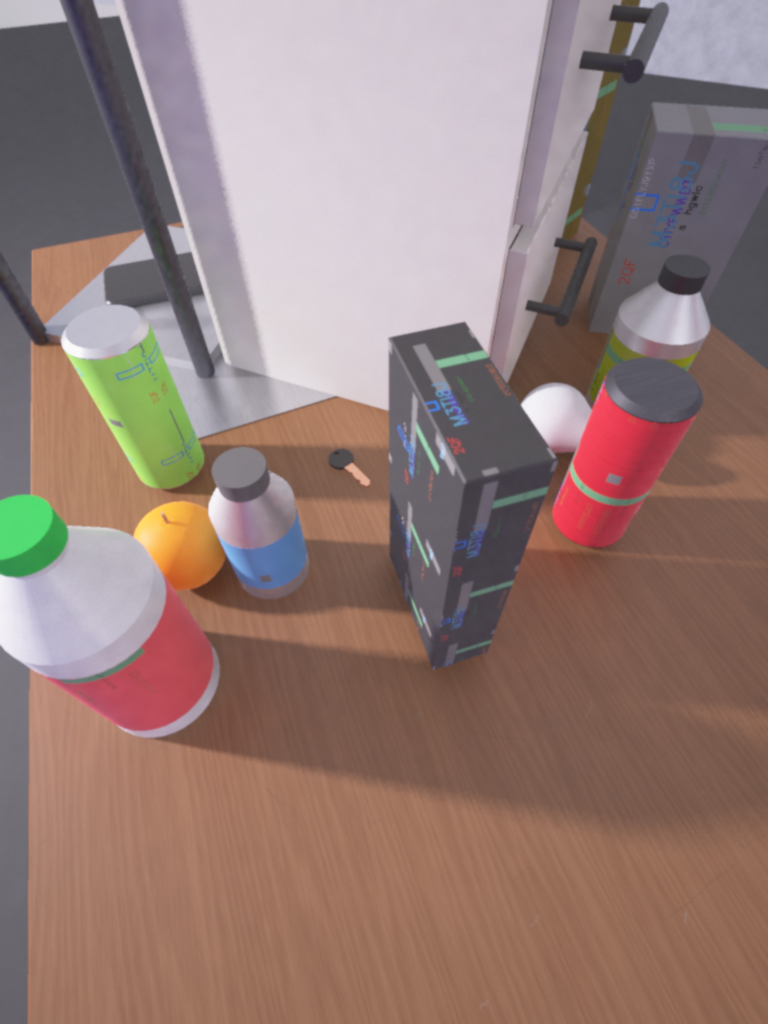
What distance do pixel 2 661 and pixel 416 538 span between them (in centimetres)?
102.2

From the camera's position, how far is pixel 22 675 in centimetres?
97.1

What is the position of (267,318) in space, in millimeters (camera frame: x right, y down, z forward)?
(-97, -162, 457)

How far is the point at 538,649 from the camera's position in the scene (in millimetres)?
354

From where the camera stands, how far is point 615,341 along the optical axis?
42.0 centimetres

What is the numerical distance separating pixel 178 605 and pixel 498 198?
0.288 meters

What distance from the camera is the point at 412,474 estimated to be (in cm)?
26.6

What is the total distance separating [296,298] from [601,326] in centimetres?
30.6

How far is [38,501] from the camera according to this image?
21.3 centimetres

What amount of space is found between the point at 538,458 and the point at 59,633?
203 millimetres

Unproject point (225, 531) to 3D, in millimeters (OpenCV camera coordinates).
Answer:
(-92, 11, 317)

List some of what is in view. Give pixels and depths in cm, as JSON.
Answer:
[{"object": "box", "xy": [682, 199], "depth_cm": 43.9}]

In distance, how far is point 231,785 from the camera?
30.9 cm

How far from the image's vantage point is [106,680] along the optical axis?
251 mm

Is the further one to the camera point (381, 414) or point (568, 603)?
point (381, 414)

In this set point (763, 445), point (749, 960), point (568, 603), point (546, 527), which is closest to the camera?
point (749, 960)

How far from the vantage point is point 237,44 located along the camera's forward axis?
0.306 m

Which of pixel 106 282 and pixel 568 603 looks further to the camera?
pixel 106 282
